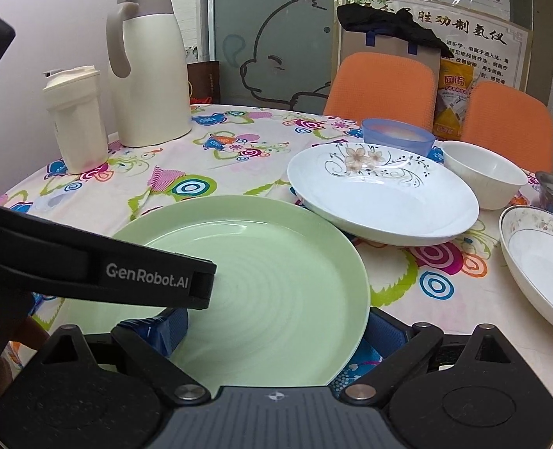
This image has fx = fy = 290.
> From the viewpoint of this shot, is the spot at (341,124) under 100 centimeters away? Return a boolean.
true
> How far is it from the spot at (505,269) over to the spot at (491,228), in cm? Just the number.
7
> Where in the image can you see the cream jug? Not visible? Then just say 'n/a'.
(153,74)
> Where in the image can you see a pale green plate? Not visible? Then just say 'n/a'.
(262,269)
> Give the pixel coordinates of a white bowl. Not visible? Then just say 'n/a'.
(483,177)
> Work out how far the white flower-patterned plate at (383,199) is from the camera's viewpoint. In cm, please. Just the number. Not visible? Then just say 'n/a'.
28
